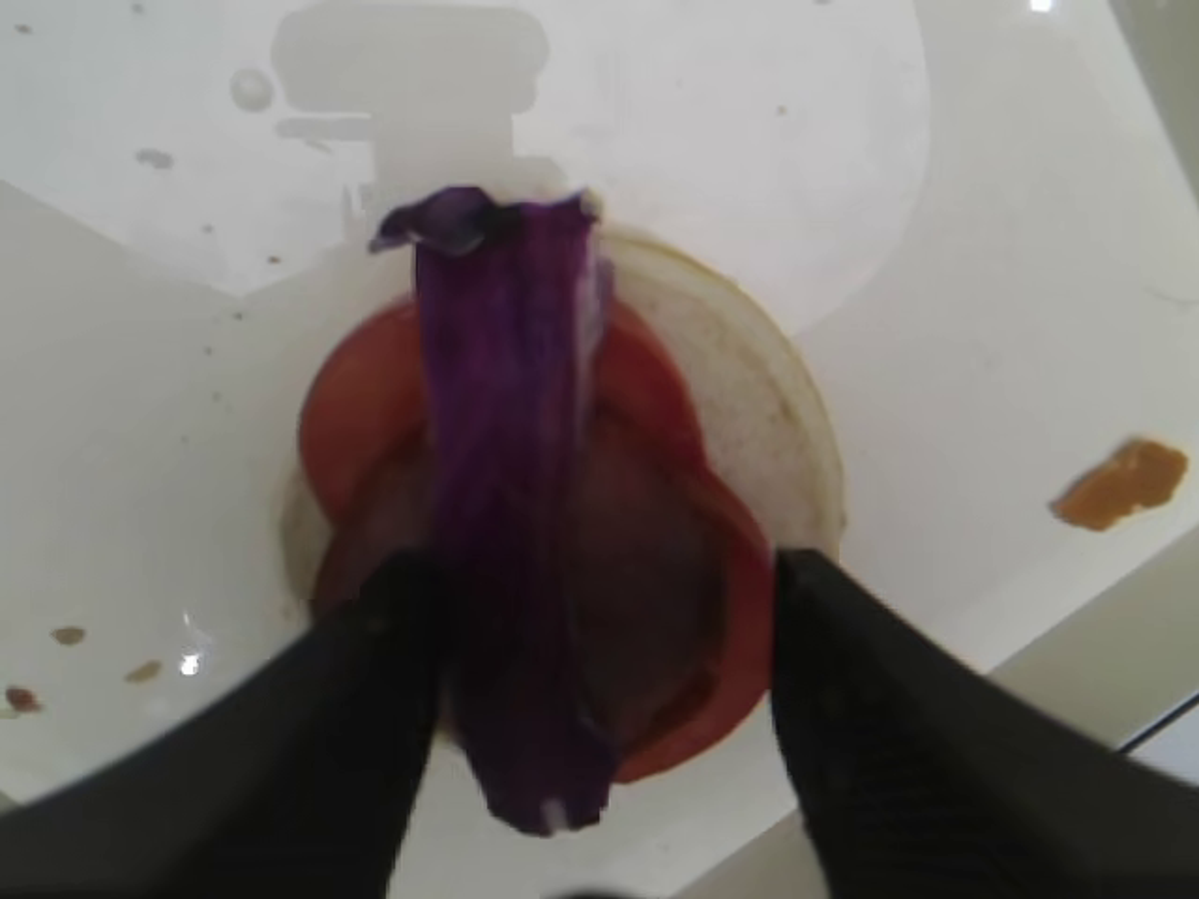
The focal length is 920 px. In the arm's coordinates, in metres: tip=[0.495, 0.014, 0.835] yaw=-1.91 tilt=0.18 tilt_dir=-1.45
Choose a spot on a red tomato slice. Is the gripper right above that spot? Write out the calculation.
Red tomato slice: pixel (358, 403)
Spot straight below the gripper: (600, 593)
Offset right in the image ≈ -0.031 m
Offset up in the image ≈ 0.026 m
Image right, in the arm's axes = (cos(yaw), sin(yaw)) = (cos(-1.91), sin(-1.91)) = (-0.333, -0.943)
Image up, in the arm's axes = (-sin(yaw), cos(yaw)) = (0.943, -0.333)
Move = offset right × image right + offset up × image up = -0.031 × (-0.333, -0.943) + 0.026 × (0.943, -0.333) = (0.035, 0.021) m
Target = tip + move = (0.495, 0.014) + (0.035, 0.021) = (0.530, 0.035) m
Distance to move = √(0.035² + 0.021²) = 0.041 m
Lined up (within 0.02 m)? 0.041 ≥ 0.02, so no
